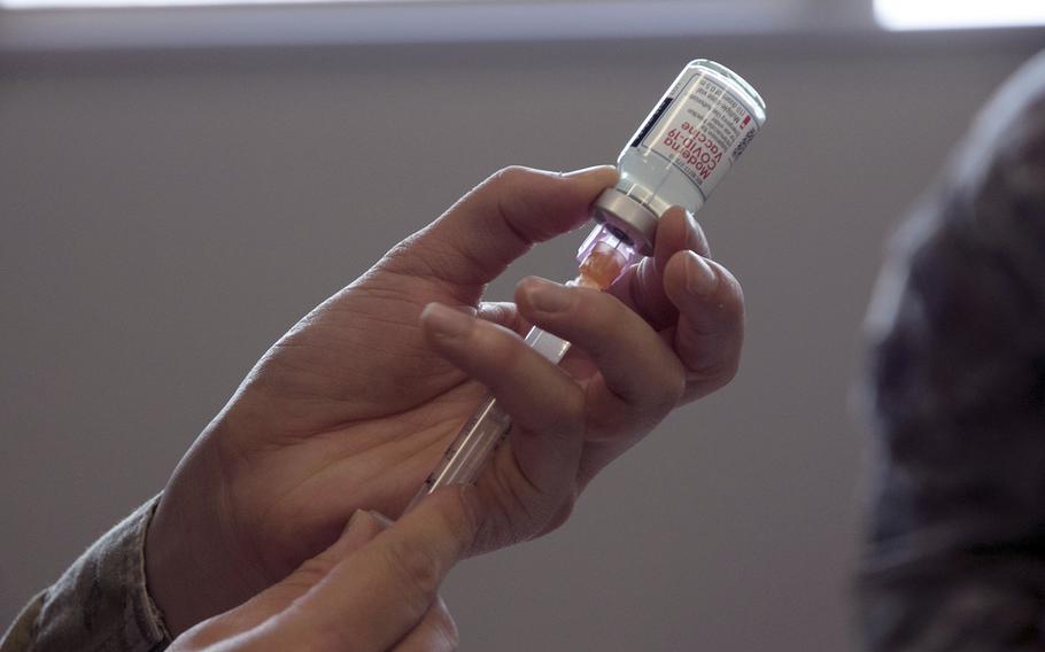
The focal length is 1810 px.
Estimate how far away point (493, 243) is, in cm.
17.1
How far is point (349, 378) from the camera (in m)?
0.17
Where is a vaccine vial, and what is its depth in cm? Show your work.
Pixel: (634, 217)
Edge pixels: (410, 506), (737, 76)
Apparent span = √((737 − 410)² + (506 − 76)²) = 540 px
Physical span ≈ 4.5 cm
Depth = focal length × physical span / apparent span = 1810 × 4.5 / 540 = 15.1 cm
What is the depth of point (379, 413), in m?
0.18
